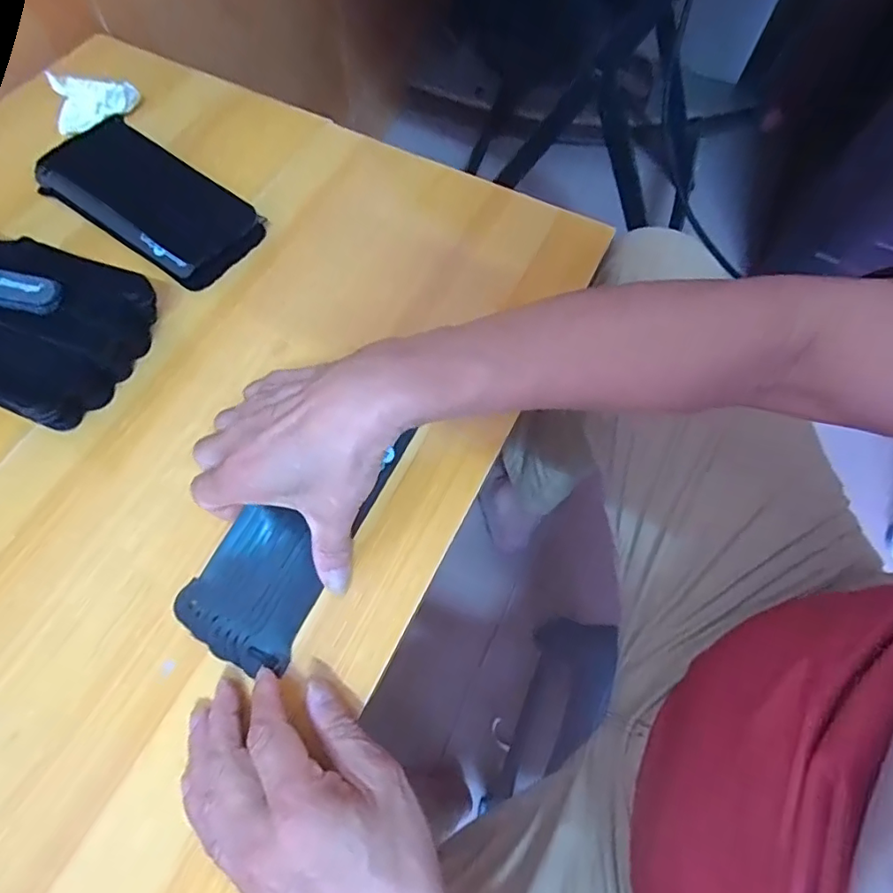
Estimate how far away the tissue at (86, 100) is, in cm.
50.5
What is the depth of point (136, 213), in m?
0.450
